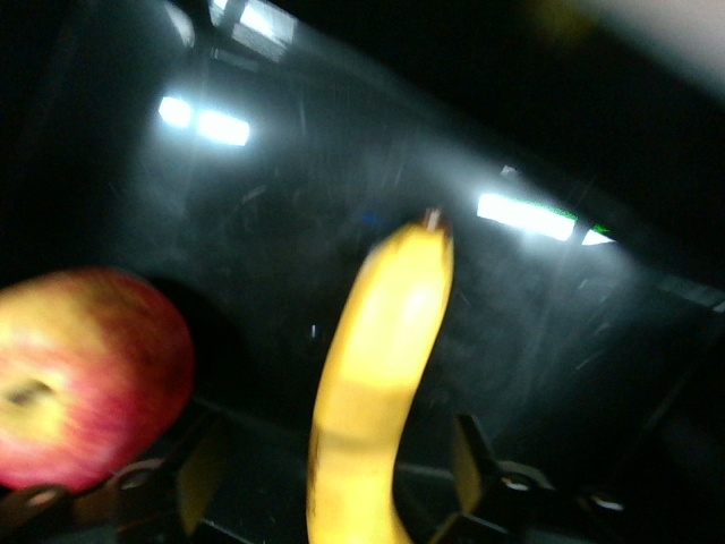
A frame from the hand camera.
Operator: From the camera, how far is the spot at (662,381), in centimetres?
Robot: The spot at (662,381) has a depth from the camera of 18.8 centimetres.
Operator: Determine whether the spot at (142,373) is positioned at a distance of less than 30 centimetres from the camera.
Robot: yes
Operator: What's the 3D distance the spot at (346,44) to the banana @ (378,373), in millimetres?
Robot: The straight-line distance between the spot at (346,44) and the banana @ (378,373) is 126 millimetres.
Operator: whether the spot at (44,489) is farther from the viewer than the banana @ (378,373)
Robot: no
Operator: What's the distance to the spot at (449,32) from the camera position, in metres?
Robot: From the viewpoint of this photo, the spot at (449,32) is 0.166 metres away.
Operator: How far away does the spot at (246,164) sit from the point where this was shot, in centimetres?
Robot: The spot at (246,164) lies at roughly 18.0 centimetres from the camera.
